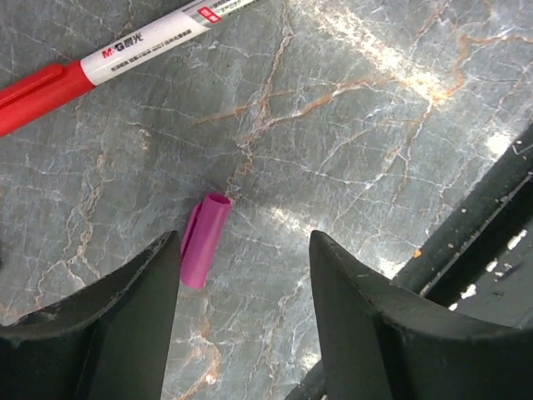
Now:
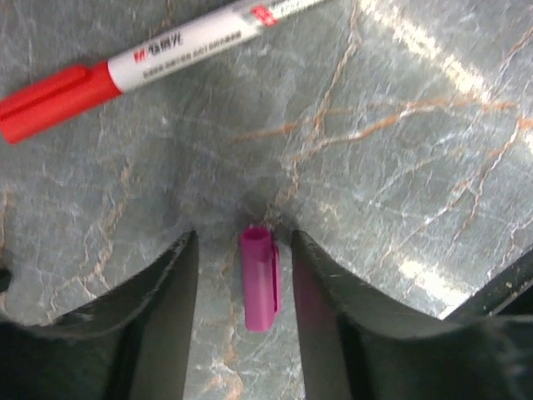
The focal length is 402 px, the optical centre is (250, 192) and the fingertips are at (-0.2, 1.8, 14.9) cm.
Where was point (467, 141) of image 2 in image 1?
[392, 114]
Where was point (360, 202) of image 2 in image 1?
[308, 173]
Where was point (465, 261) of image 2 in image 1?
[404, 221]
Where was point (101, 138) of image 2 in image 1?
[77, 128]
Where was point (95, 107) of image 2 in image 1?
[71, 101]
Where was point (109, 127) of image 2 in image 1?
[84, 119]
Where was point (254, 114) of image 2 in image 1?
[209, 100]
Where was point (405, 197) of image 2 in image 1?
[345, 166]
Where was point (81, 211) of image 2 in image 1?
[63, 197]
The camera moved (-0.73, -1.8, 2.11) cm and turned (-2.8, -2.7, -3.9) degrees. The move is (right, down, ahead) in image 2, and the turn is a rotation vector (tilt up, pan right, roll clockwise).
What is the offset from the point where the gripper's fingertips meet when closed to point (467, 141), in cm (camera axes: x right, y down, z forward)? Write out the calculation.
Same point in image 1: (392, 114)
Lens distortion: small
With the camera's turn undone = (392, 114) rotated by (2.8, 2.7, 3.9) degrees = (421, 103)
Disparity in x = 421 - 467 = -46 px
Pixels from centre = 421 - 250 = 171 px
Depth = (focal length * move right - pixels from centre * move ahead) / disparity = (402 * (-0.73) - 171 * 2.11) / (-46) = (-293.46 - 360.81) / (-46) = -654.27 / (-46) = 14.2 cm
Right of the camera = (x - centre x) * depth / focal length = (467 - 250) * 14.2 / 402 = 7.7 cm
Down from the camera = (y - centre y) * depth / focal length = (141 - 192) * 14.2 / 402 = -1.8 cm
Offset = (right, down, depth) - fingertips = (7.7, -1.8, 14.2) - (-0.2, 1.8, 14.9) = (7.9, -3.6, -0.7) cm
Would closing now pinch that exact spot? no
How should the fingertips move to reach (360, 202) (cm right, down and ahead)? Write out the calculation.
Same point in image 1: (308, 173)
Lens distortion: small
With the camera's turn undone = (308, 173) rotated by (2.8, 2.7, 3.9) degrees = (330, 158)
Disparity in y = 158 - 202 = -44 px
Pixels from centre = 158 - 192 = -34 px
Depth = (focal length * move down - pixels from centre * move ahead) / disparity = (402 * (-1.8) - (-34) * 2.11) / (-44) = (-723.6 - (-71.74)) / (-44) = -651.86 / (-44) = 14.8 cm
Right of the camera = (x - centre x) * depth / focal length = (360 - 250) * 14.8 / 402 = 4.0 cm
Down from the camera = (y - centre y) * depth / focal length = (202 - 192) * 14.8 / 402 = 0.4 cm
Offset = (right, down, depth) - fingertips = (4.0, 0.4, 14.8) - (-0.2, 1.8, 14.9) = (4.2, -1.4, -0.1) cm
Would closing now pinch that exact spot? maybe
